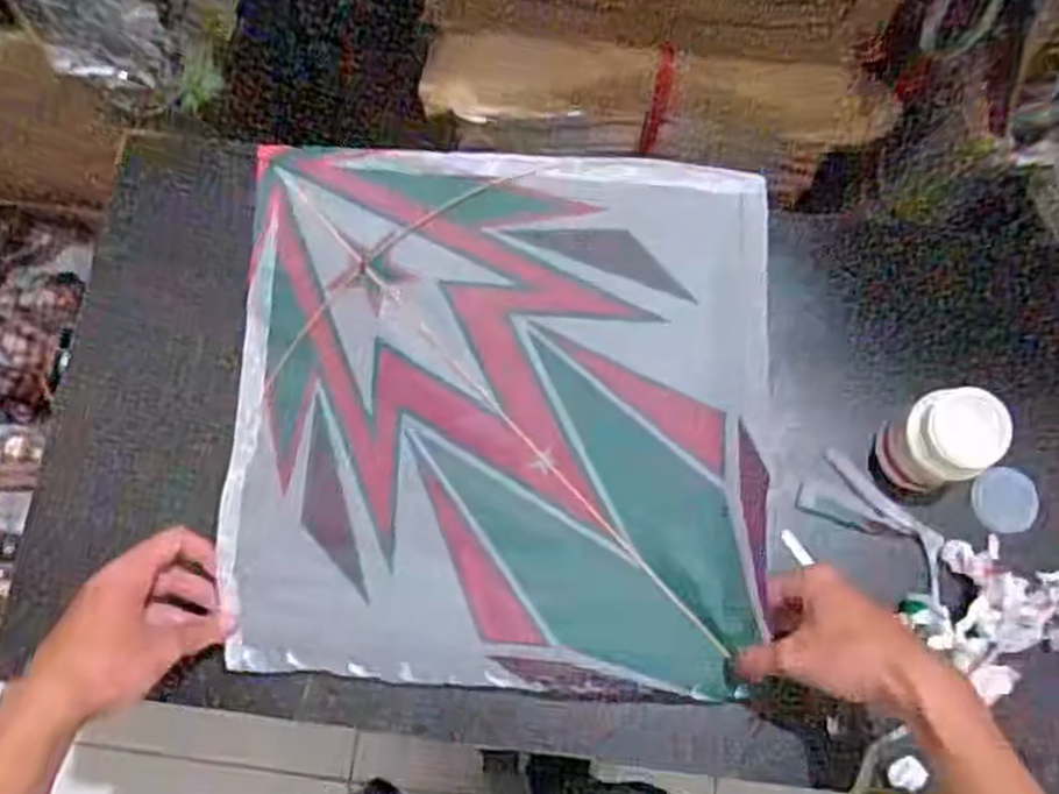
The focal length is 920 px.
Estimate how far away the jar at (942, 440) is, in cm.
60.2
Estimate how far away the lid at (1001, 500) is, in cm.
63.4
